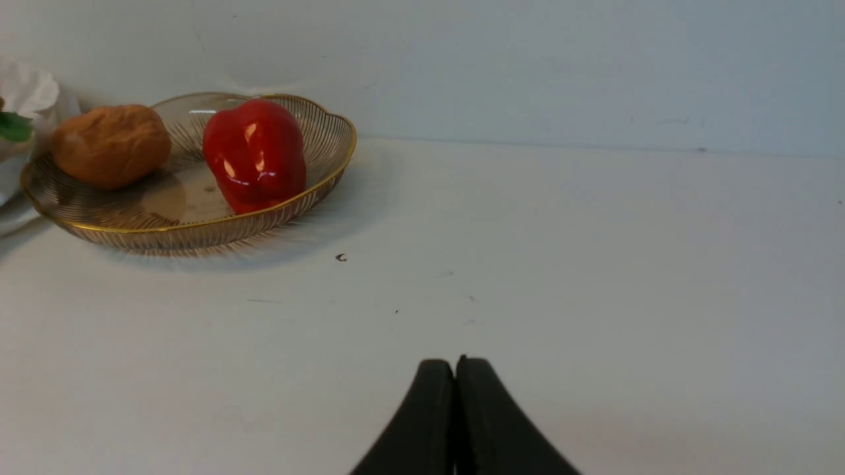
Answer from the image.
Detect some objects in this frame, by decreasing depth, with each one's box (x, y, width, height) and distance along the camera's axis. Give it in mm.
1. white cloth: [0, 57, 80, 179], 513 mm
2. glass bowl: [21, 92, 335, 159], 475 mm
3. brown potato: [51, 105, 120, 85], 454 mm
4. red bell pepper: [203, 99, 103, 115], 428 mm

